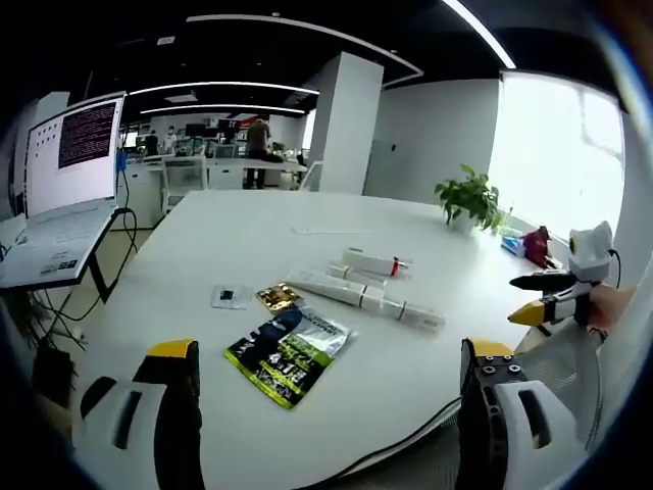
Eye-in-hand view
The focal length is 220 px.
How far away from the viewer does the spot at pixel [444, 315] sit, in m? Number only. 0.333
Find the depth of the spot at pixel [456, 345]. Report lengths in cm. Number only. 29.7
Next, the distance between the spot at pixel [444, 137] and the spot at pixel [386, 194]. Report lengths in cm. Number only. 145.0
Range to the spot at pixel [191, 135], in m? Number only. 3.990
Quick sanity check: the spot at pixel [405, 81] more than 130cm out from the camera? Yep.
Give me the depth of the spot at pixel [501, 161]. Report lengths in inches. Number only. 72.1
